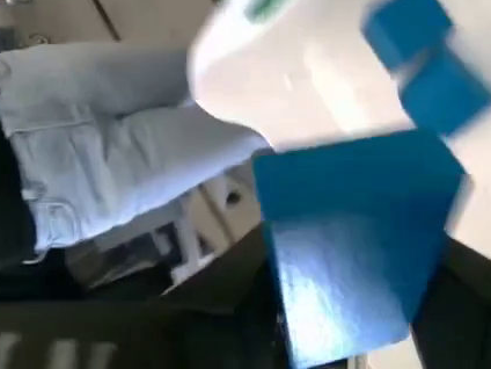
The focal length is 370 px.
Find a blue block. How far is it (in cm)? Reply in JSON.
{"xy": [358, 196], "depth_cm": 5.5}
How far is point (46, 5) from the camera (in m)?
2.27
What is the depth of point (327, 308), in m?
0.07
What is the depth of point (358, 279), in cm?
6.9
